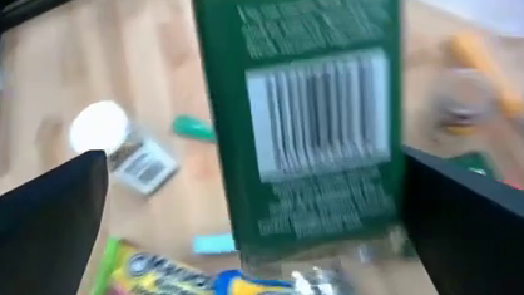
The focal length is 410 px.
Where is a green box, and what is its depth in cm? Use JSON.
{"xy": [300, 30], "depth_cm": 7.9}
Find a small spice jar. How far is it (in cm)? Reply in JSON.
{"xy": [141, 162], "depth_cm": 34.8}
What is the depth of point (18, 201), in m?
0.07
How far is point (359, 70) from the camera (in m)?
0.08
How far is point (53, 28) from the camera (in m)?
0.57
